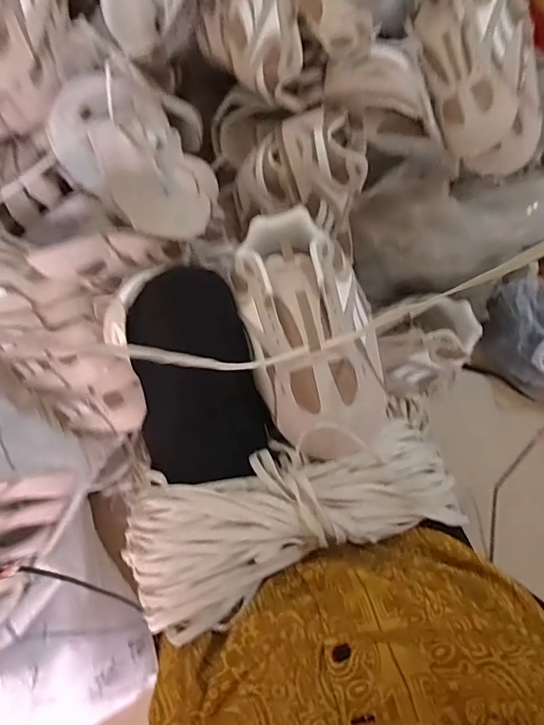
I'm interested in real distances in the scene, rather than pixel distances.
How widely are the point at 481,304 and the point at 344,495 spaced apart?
1.800 ft

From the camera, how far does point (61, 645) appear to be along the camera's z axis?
607 mm

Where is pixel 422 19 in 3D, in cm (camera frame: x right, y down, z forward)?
(20.6, -46.9, 64.5)

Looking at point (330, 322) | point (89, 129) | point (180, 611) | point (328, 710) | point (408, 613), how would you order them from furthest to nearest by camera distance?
point (89, 129), point (330, 322), point (180, 611), point (408, 613), point (328, 710)

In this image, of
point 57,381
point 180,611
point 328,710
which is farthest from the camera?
point 57,381

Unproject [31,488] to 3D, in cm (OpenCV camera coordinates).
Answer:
(-31.0, 16.2, 60.7)

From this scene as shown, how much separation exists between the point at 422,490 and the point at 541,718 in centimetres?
20.2

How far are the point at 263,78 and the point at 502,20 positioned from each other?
1.063 ft

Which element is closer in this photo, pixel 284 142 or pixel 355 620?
pixel 355 620

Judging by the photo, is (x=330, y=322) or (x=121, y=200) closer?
(x=330, y=322)

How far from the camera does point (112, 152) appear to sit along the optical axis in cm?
67.7

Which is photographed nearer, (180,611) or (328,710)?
(328,710)

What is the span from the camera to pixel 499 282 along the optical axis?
30.95 inches

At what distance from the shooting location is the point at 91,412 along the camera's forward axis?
0.70 m

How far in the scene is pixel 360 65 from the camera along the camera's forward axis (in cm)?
61.5

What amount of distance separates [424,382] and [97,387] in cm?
52.8

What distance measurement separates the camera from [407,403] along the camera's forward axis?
75.1 centimetres

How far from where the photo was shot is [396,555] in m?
0.40

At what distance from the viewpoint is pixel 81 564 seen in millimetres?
663

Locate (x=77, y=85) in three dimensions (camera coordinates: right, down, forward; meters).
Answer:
(-0.322, -0.460, 0.781)

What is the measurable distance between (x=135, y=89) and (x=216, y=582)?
687 millimetres

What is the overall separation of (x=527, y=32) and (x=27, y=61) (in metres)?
0.72

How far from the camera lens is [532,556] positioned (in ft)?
3.09
